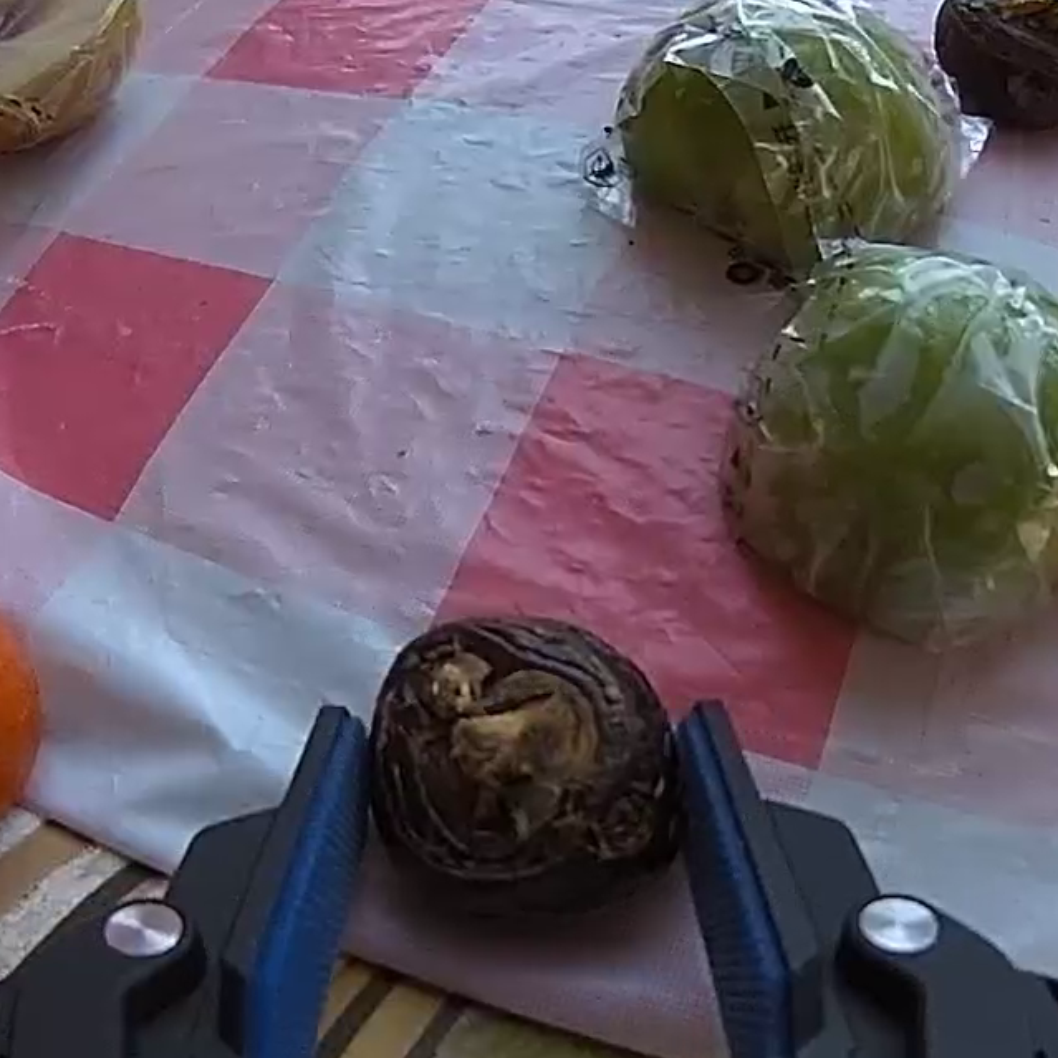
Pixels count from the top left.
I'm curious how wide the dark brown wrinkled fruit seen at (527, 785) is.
35 mm
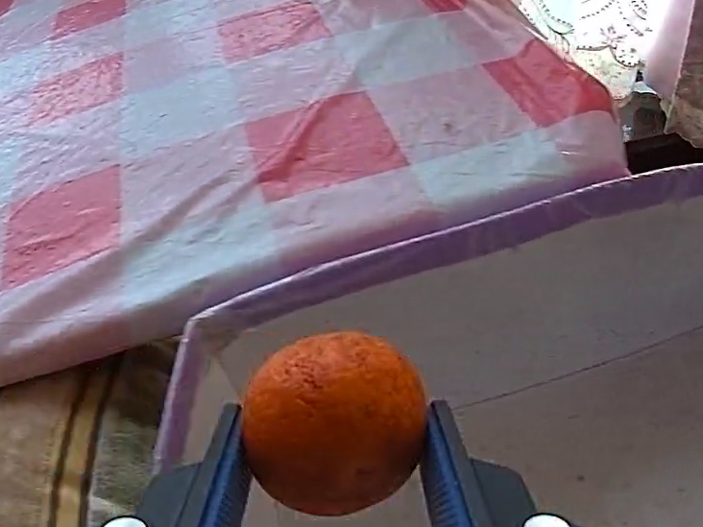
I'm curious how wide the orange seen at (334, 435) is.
36 mm
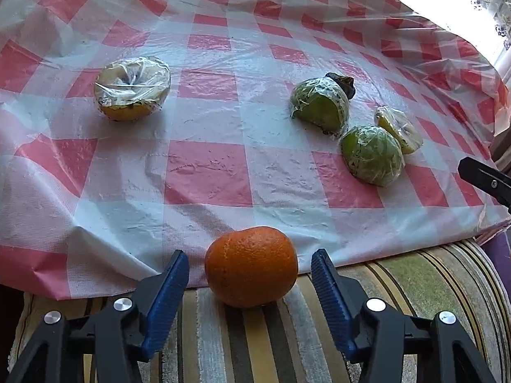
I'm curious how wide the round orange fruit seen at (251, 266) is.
42 mm
